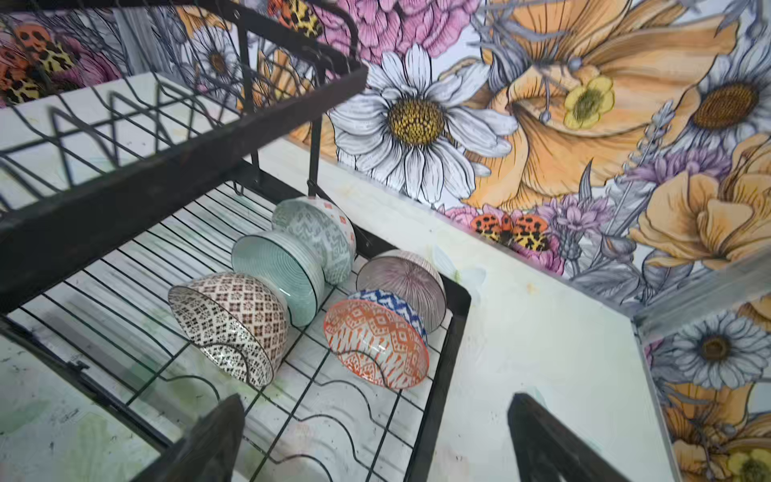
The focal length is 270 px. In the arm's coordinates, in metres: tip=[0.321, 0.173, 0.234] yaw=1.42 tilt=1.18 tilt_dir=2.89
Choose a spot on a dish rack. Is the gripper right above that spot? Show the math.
Dish rack: pixel (135, 184)
Going straight down, the gripper lands at: (320, 467)
Offset right in the picture ≈ -0.099 m
Offset up in the picture ≈ 0.065 m
Picture right, in the arm's axes = (cos(yaw), sin(yaw)) = (cos(1.42), sin(1.42)) = (0.150, 0.989)
Picture up, in the arm's axes = (-sin(yaw), cos(yaw)) = (-0.989, 0.150)
Move = offset right × picture right + offset up × picture up = -0.099 × (0.150, 0.989) + 0.065 × (-0.989, 0.150) = (-0.079, -0.088) m
Target = tip + move = (0.321, 0.173) + (-0.079, -0.088) = (0.242, 0.085) m
Distance to move = √((-0.079)² + (-0.088)²) = 0.118 m
Lined up (within 0.02 m)? 0.118 ≥ 0.02, so no
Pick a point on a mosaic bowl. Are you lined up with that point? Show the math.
Mosaic bowl: pixel (221, 330)
Going straight down, the gripper lands at: (320, 467)
Offset right in the picture ≈ -0.123 m
Offset up in the picture ≈ 0.110 m
Picture right, in the arm's axes = (cos(yaw), sin(yaw)) = (cos(1.42), sin(1.42)) = (0.150, 0.989)
Picture up, in the arm's axes = (-sin(yaw), cos(yaw)) = (-0.989, 0.150)
Move = offset right × picture right + offset up × picture up = -0.123 × (0.150, 0.989) + 0.110 × (-0.989, 0.150) = (-0.127, -0.105) m
Target = tip + move = (0.321, 0.173) + (-0.127, -0.105) = (0.194, 0.068) m
Distance to move = √((-0.127)² + (-0.105)²) = 0.165 m
Lined up (within 0.02 m)? 0.165 ≥ 0.02, so no
